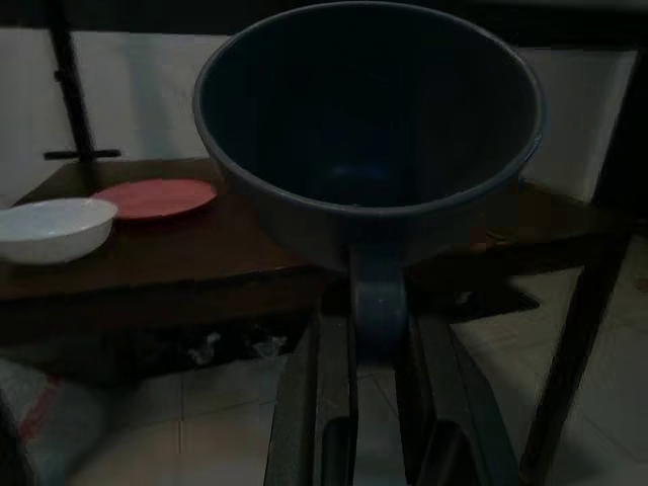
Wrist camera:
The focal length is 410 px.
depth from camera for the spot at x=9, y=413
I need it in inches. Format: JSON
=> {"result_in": 22.1}
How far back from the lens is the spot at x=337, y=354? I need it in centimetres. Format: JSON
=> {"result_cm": 7.7}
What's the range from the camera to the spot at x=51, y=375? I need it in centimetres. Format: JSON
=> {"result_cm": 92.9}
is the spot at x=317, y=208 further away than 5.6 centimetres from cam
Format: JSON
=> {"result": true}
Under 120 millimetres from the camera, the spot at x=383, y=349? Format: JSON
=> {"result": true}
